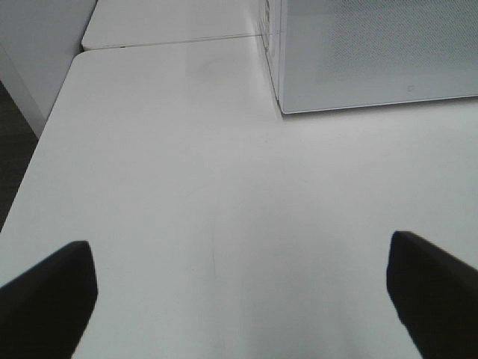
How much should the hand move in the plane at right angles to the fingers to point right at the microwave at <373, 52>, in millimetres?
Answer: right by 178, up by 36
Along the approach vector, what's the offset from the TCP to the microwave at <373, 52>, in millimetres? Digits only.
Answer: 384
